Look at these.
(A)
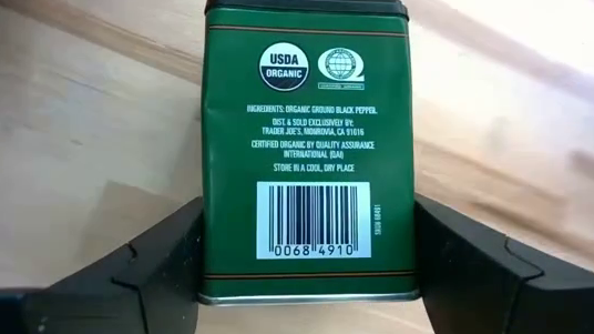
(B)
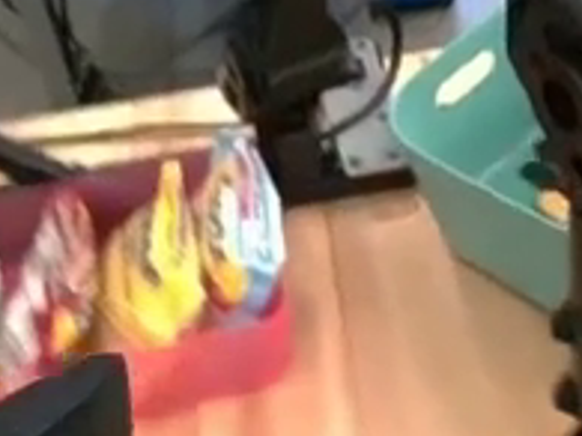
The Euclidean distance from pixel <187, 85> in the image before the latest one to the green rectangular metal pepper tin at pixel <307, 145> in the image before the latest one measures 66 mm.
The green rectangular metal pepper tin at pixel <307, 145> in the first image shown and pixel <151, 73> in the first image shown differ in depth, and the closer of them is the green rectangular metal pepper tin at pixel <307, 145> in the first image shown.
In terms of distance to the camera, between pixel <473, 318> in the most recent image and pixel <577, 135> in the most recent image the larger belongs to pixel <473, 318> in the most recent image.
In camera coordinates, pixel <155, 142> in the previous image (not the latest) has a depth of 130 mm.
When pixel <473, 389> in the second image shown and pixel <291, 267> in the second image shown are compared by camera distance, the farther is pixel <291, 267> in the second image shown.
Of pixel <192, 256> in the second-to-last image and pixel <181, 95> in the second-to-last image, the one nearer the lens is pixel <192, 256> in the second-to-last image.
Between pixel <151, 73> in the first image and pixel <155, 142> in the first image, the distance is 26 mm.
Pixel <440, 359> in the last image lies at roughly 624 mm from the camera.
